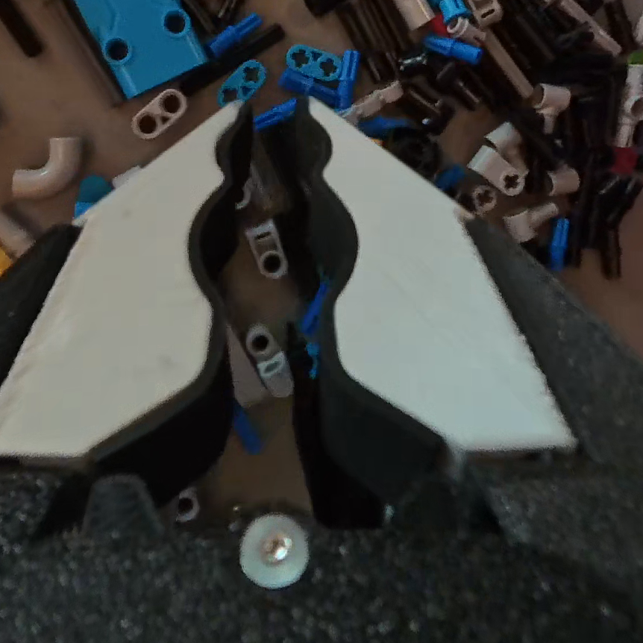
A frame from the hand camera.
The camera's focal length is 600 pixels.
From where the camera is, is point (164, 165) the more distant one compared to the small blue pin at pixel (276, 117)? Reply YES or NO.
NO.
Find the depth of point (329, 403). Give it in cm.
7.8 cm.
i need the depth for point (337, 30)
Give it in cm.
15.2 cm.
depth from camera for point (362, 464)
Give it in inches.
3.2 in.
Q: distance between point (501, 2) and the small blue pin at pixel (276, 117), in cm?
7.2 cm.
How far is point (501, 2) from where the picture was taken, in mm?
155 mm.
